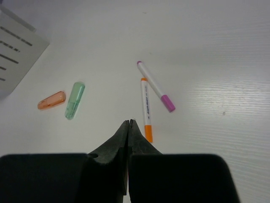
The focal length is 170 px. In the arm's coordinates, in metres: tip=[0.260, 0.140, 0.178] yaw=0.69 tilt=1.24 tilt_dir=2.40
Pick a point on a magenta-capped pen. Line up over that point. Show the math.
Magenta-capped pen: pixel (156, 86)
Going straight down, the gripper lands at: (168, 141)
Offset right in the image: about -0.012 m
Offset up in the image: about 0.098 m
Image right, in the arm's axes = (cos(yaw), sin(yaw)) = (cos(0.69), sin(0.69)) = (0.771, 0.637)
Image up, in the arm's axes = (-sin(yaw), cos(yaw)) = (-0.637, 0.771)
Move = offset right * image right + offset up * image up = -0.012 * (0.771, 0.637) + 0.098 * (-0.637, 0.771) = (-0.072, 0.068) m
New position = tip + move = (0.260, 0.140) + (-0.072, 0.068) = (0.188, 0.208) m
Distance to move = sqrt((-0.072)^2 + 0.068^2) = 0.099 m
Lined up before the move (within 0.02 m)? 0.099 >= 0.02, so no
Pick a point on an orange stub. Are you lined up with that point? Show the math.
Orange stub: pixel (52, 100)
Going straight down, the gripper lands at: (168, 141)
Offset right in the image: about -0.268 m
Offset up in the image: about 0.109 m
Image right, in the arm's axes = (cos(yaw), sin(yaw)) = (cos(0.69), sin(0.69)) = (0.771, 0.637)
Image up, in the arm's axes = (-sin(yaw), cos(yaw)) = (-0.637, 0.771)
Move = offset right * image right + offset up * image up = -0.268 * (0.771, 0.637) + 0.109 * (-0.637, 0.771) = (-0.276, -0.087) m
New position = tip + move = (0.260, 0.140) + (-0.276, -0.087) = (-0.016, 0.053) m
Distance to move = sqrt((-0.276)^2 + (-0.087)^2) = 0.289 m
Lined up (within 0.02 m)? 0.289 >= 0.02, so no
